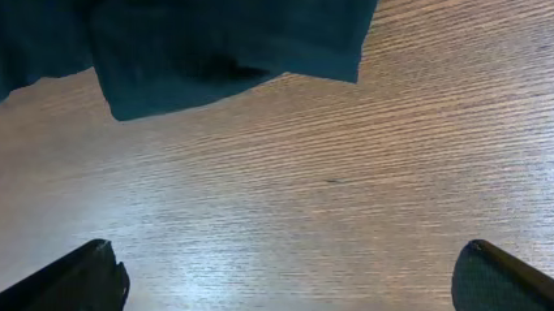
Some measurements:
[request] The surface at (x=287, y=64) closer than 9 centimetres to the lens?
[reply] no
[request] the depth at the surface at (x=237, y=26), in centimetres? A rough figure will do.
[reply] In this image, the depth of the surface at (x=237, y=26) is roughly 20 centimetres.
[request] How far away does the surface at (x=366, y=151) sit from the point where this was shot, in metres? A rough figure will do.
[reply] The surface at (x=366, y=151) appears at a camera distance of 0.21 metres.
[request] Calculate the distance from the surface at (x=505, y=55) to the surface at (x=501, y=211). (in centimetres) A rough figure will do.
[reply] The distance from the surface at (x=505, y=55) to the surface at (x=501, y=211) is 8 centimetres.
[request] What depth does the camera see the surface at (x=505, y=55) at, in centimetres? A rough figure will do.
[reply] The surface at (x=505, y=55) has a depth from the camera of 17 centimetres.
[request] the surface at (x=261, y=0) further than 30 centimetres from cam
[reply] no
